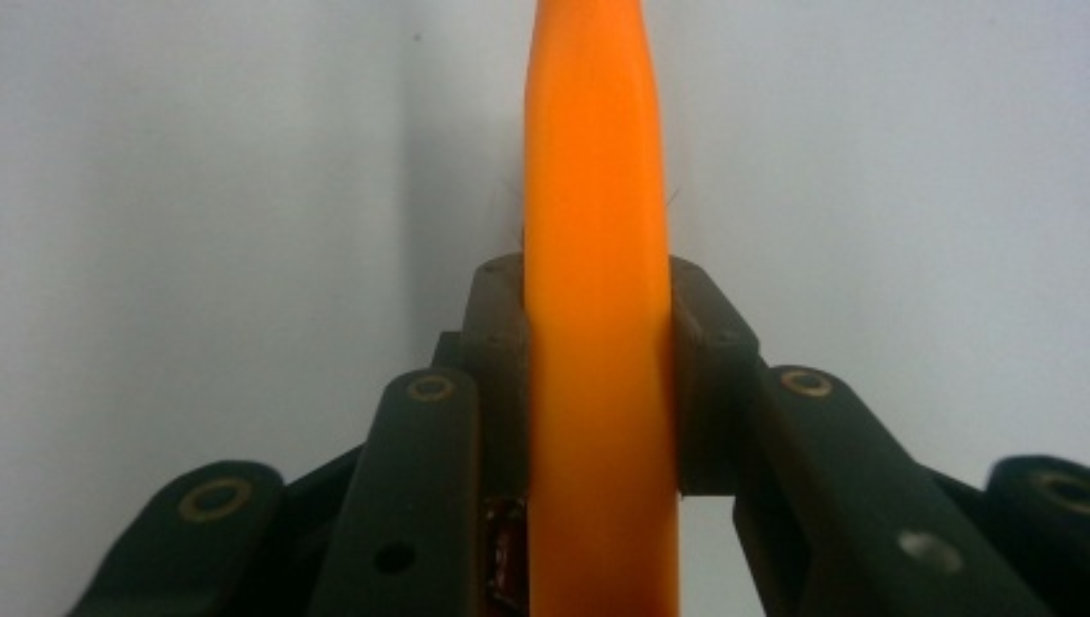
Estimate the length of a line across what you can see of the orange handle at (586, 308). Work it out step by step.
Real size ≈ 2.1 cm
Edges: (528, 309), (669, 307)
Apparent size = √((669 - 528)² + (309 - 307)²) = 141 px
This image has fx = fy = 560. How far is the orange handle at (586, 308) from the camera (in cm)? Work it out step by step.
Distance from the camera = focal length × real size / apparent size = 560 × 2.1 / 141 = 8.3 cm
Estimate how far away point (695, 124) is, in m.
0.174
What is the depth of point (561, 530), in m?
0.080
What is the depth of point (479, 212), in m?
0.152
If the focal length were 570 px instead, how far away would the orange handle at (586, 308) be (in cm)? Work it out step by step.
Distance from the camera = focal length × real size / apparent size = 570 × 2.1 / 141 = 8.5 cm
